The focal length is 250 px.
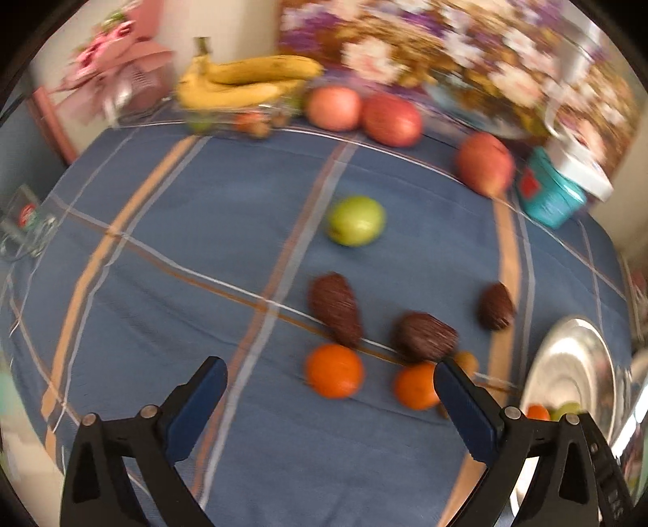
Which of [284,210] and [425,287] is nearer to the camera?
[425,287]

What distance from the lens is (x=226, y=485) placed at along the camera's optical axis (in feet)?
0.427

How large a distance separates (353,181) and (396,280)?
11.4 cm

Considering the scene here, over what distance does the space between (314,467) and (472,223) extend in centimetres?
26.9

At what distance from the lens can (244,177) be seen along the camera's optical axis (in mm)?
243

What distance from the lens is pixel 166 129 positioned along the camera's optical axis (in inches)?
11.64

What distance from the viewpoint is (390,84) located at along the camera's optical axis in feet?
0.834

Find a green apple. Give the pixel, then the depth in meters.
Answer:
(355, 220), 0.190 meters

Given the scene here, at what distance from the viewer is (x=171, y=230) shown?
21.4cm

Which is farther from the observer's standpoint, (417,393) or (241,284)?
(241,284)

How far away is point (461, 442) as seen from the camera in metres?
0.151

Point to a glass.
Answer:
[24, 227]

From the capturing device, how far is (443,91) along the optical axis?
0.233 metres

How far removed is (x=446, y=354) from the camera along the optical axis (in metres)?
0.165

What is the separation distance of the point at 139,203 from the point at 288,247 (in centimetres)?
20.8

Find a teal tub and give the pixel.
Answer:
(549, 195)

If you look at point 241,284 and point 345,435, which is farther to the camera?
point 241,284

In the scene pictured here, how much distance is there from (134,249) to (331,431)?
0.842 feet

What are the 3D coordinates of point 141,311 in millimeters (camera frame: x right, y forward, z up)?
(-169, 180, -25)

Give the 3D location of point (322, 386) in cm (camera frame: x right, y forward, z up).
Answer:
(-0.4, 14.9, -6.4)
